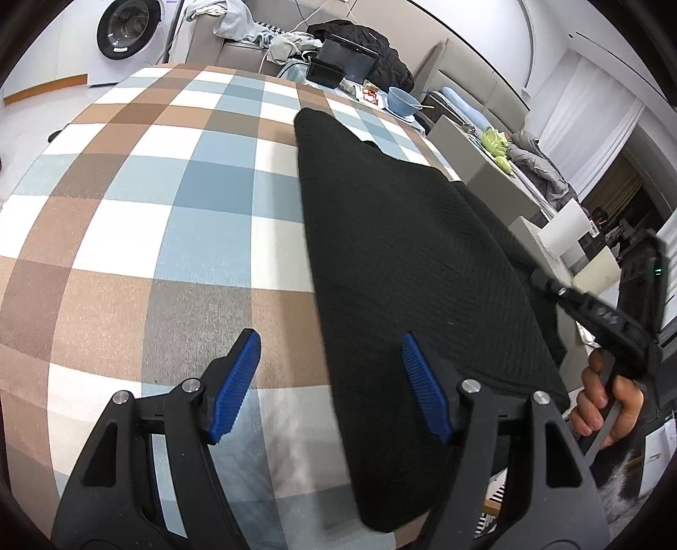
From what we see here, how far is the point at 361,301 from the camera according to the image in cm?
18.0

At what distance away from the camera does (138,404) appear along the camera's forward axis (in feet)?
0.204

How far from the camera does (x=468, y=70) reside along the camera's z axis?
2.334m

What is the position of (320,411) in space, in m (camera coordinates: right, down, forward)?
(-0.007, 0.097, 0.153)

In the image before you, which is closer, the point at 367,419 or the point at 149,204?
the point at 367,419

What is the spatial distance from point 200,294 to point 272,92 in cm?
47.6

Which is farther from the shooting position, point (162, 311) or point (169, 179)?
point (169, 179)

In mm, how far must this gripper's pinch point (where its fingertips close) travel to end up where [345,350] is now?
40

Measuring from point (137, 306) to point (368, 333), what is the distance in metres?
0.157

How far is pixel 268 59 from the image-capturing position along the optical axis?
143.4 centimetres

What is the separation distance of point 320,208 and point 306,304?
0.087 metres

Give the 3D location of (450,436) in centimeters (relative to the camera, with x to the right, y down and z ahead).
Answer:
(3.7, 5.3, 6.2)

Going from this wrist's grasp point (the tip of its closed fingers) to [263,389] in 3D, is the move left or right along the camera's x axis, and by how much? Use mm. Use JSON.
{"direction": "left", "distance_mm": 42}

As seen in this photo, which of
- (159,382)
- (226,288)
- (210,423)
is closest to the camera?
(210,423)

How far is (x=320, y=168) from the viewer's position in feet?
0.861

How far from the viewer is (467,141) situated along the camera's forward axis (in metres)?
0.875

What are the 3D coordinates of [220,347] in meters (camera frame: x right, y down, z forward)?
(-0.070, 0.053, 0.151)

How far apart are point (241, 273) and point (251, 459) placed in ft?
0.435

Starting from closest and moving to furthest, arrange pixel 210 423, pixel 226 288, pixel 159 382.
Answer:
pixel 210 423 < pixel 159 382 < pixel 226 288

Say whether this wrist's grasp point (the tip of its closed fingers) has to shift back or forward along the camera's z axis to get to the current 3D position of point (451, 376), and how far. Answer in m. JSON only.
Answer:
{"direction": "back", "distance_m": 0.047}

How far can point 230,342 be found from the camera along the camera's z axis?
0.156 meters

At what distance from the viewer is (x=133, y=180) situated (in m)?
0.189

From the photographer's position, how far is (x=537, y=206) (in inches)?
38.80

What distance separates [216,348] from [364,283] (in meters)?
0.113

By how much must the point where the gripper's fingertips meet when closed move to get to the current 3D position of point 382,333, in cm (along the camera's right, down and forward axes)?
(3.4, 1.0, 3.6)

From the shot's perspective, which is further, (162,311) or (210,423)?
(162,311)

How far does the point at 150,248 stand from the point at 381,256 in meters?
0.184
